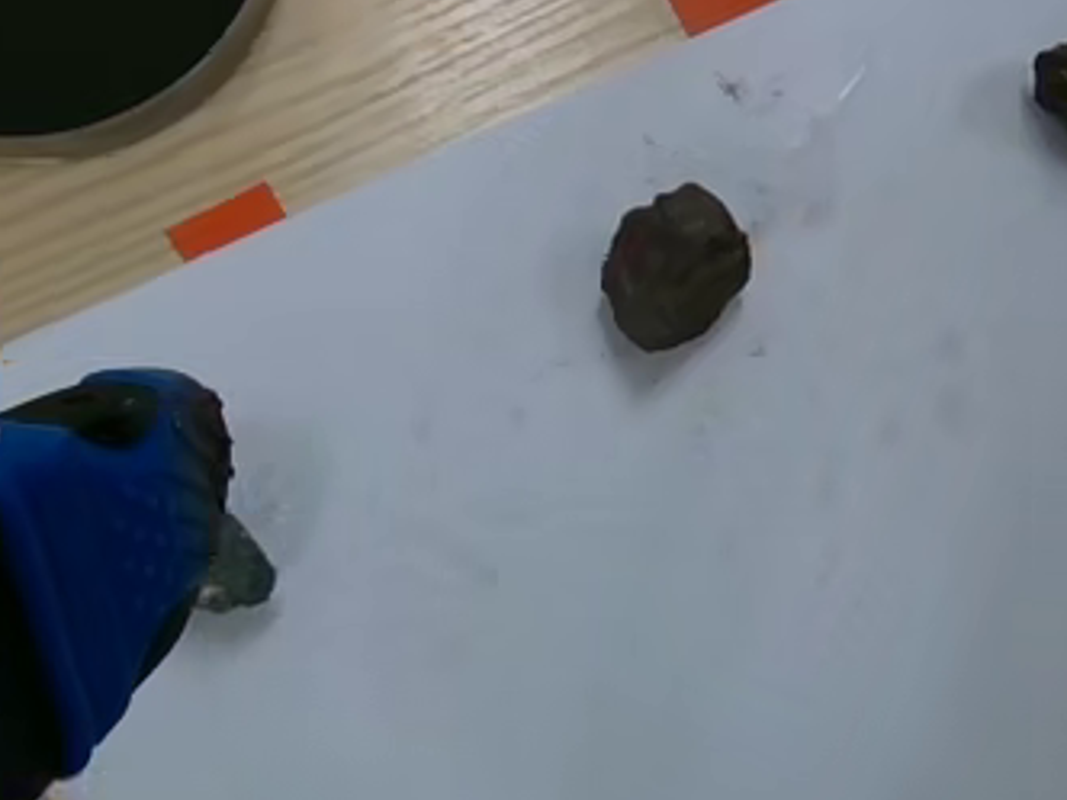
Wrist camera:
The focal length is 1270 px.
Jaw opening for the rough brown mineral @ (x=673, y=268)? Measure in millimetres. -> 25
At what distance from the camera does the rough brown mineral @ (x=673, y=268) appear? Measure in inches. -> 8.4
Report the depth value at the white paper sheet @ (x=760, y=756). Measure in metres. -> 0.223
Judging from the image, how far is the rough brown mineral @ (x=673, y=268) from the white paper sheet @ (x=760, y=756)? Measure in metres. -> 0.087
